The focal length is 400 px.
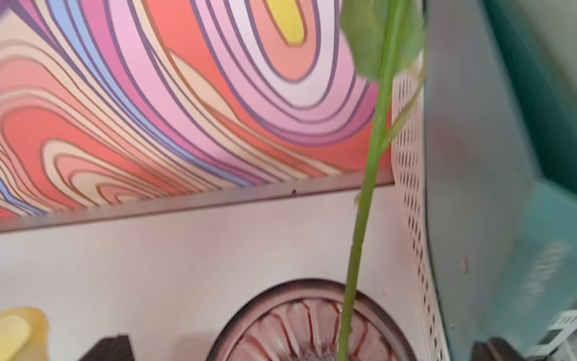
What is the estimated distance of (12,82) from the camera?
0.41 meters

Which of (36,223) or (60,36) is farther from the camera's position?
(36,223)

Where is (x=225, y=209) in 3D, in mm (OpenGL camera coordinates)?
(-77, -31, -504)

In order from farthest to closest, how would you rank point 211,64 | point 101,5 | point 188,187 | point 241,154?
point 188,187 → point 241,154 → point 211,64 → point 101,5

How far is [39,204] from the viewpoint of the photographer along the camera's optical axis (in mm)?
569

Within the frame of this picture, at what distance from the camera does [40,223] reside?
1.868 feet

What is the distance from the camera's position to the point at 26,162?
1.662 ft

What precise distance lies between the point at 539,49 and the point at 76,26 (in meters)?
0.38

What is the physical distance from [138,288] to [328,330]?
0.33 m

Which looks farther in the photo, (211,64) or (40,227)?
(40,227)

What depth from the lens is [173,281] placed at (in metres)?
0.46

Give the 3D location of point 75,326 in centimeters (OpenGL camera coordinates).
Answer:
(-22.9, -14.4, -46.0)

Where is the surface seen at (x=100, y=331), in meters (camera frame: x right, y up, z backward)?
(-0.198, -0.147, -0.450)

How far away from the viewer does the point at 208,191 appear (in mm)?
538

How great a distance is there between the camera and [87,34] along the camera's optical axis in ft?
1.22

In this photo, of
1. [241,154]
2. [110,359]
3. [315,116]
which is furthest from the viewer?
[241,154]

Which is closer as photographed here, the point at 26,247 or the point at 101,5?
the point at 101,5

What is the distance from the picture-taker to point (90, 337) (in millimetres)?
448

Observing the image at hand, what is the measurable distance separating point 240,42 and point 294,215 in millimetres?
199

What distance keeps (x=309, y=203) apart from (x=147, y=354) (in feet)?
0.74

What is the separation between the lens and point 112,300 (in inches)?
18.38

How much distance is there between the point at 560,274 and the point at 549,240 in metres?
0.02

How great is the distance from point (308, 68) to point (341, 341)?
0.27 meters
